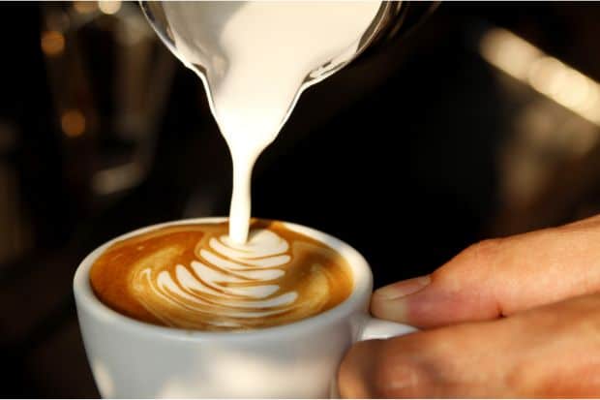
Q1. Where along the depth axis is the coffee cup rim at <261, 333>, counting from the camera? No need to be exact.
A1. It's roughly 37 centimeters from the lens.

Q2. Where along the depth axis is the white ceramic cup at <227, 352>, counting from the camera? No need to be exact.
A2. It's roughly 37 centimeters from the lens.

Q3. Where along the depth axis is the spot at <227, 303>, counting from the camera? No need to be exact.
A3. It's roughly 40 centimeters from the lens.

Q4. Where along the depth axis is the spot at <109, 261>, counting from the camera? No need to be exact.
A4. It's roughly 43 centimeters from the lens.

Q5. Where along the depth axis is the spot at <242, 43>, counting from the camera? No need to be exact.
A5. It's roughly 44 centimeters from the lens.

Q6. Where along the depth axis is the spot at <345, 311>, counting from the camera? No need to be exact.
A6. It's roughly 39 centimeters from the lens.

